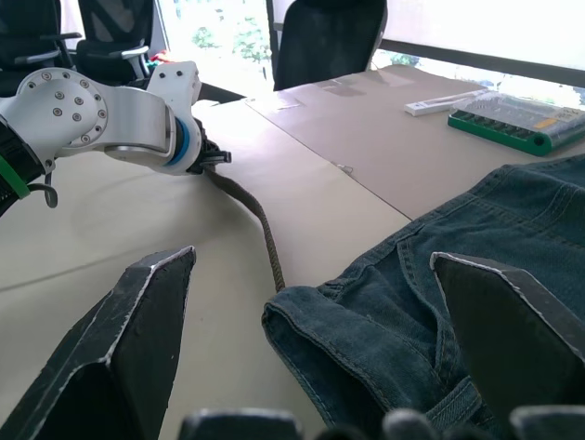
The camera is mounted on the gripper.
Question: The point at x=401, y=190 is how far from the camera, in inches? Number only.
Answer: 15.3

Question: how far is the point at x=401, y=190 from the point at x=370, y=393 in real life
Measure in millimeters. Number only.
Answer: 252

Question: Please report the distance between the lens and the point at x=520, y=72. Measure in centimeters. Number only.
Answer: 77.3

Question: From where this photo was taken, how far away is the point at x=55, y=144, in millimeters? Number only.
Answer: 249

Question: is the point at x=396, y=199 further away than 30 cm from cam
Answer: Yes

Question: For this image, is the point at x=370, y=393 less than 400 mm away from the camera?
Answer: Yes

